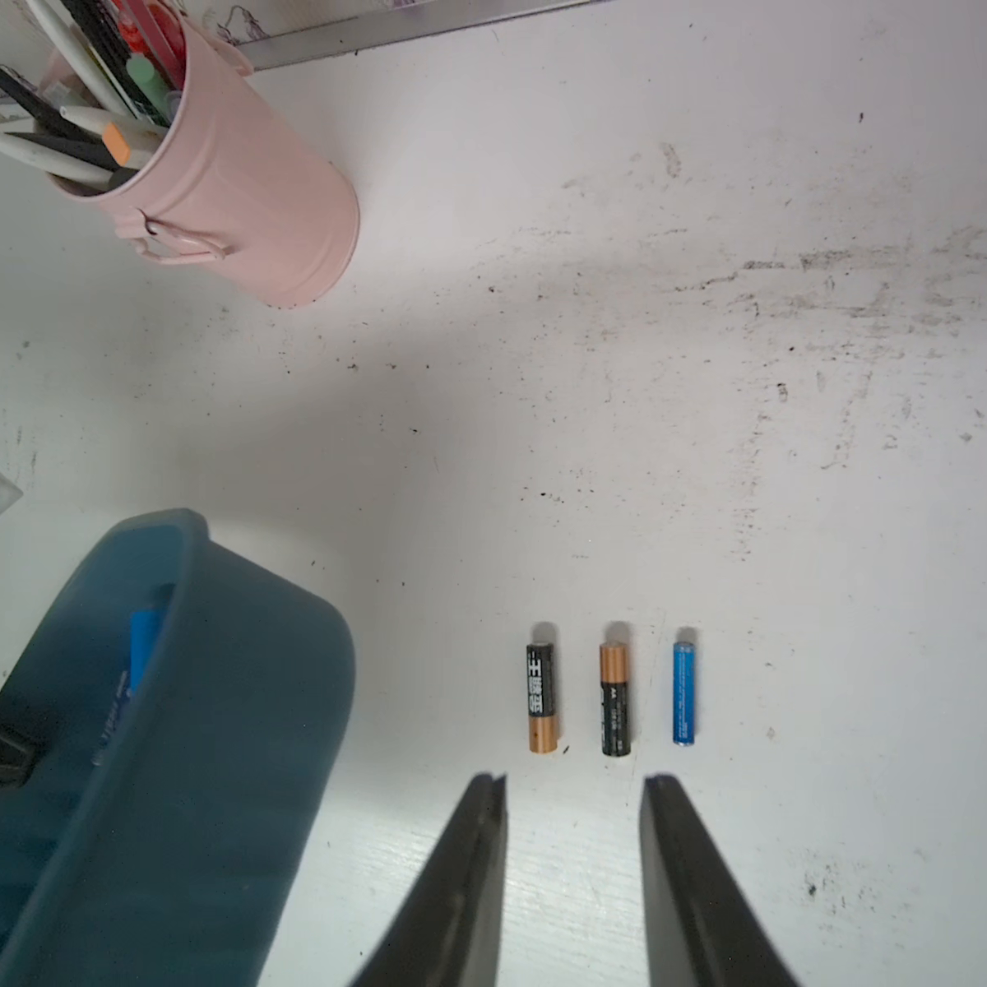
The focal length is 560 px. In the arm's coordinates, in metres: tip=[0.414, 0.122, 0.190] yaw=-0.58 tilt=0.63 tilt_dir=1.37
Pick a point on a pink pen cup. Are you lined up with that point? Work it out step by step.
Pink pen cup: pixel (242, 203)
Going straight down, the gripper lands at: (657, 647)
Offset right in the image ≈ -0.191 m
Offset up in the image ≈ 0.199 m
Image right, in the arm's axes = (cos(yaw), sin(yaw)) = (cos(-0.58), sin(-0.58)) = (0.836, -0.548)
Image up, in the arm's axes = (-sin(yaw), cos(yaw)) = (0.548, 0.836)
Move = offset right · image right + offset up · image up = -0.191 · (0.836, -0.548) + 0.199 · (0.548, 0.836) = (-0.051, 0.271) m
New position = tip + move = (0.414, 0.122) + (-0.051, 0.271) = (0.363, 0.393) m
Distance to move = √((-0.051)² + 0.271²) = 0.276 m
Lined up (within 0.02 m)? 0.276 ≥ 0.02, so no
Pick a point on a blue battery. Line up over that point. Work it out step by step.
Blue battery: pixel (681, 649)
Going straight down, the gripper lands at: (657, 647)
Offset right in the image ≈ 0.012 m
Offset up in the image ≈ 0.001 m
Image right, in the arm's axes = (cos(yaw), sin(yaw)) = (cos(-0.58), sin(-0.58)) = (0.836, -0.548)
Image up, in the arm's axes = (-sin(yaw), cos(yaw)) = (0.548, 0.836)
Move = offset right · image right + offset up · image up = 0.012 · (0.836, -0.548) + 0.001 · (0.548, 0.836) = (0.011, -0.006) m
New position = tip + move = (0.414, 0.122) + (0.011, -0.006) = (0.425, 0.116) m
Distance to move = √(0.011² + (-0.006)²) = 0.013 m
Already lined up (within 0.02 m)? 0.013 < 0.02, so yes
